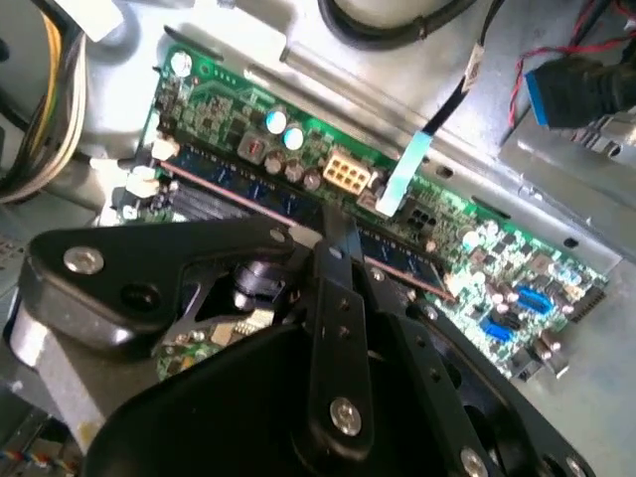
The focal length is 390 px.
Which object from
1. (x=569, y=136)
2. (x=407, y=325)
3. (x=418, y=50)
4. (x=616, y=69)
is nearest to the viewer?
(x=407, y=325)

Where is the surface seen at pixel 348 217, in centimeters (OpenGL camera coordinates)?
(1.2, 0.8, -15.6)

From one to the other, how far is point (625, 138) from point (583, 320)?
0.455 ft

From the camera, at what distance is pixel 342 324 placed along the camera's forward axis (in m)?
0.085

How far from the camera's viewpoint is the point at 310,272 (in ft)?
0.361

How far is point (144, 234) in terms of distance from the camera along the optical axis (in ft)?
0.276

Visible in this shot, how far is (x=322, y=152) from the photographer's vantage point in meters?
0.173

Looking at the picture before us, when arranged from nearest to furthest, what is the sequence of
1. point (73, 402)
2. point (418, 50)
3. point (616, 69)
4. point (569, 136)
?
1. point (73, 402)
2. point (616, 69)
3. point (569, 136)
4. point (418, 50)

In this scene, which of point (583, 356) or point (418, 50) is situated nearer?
point (418, 50)

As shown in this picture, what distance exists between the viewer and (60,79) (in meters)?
0.159

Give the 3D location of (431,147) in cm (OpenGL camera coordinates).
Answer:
(5.4, 4.3, -18.5)

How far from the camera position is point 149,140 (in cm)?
15.7

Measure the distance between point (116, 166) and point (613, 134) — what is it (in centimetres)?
18.8

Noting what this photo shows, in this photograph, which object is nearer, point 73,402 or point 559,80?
point 73,402

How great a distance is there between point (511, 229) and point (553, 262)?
3.1 cm

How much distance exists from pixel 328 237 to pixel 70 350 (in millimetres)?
88

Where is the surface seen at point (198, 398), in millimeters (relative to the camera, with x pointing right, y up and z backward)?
(-19, -26, -62)

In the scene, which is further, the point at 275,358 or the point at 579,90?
the point at 579,90

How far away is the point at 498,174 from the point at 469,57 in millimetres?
58

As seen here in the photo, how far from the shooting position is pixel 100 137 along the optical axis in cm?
17.8

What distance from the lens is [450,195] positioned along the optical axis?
0.186m

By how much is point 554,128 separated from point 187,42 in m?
0.145

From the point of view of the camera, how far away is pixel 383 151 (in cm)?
17.6
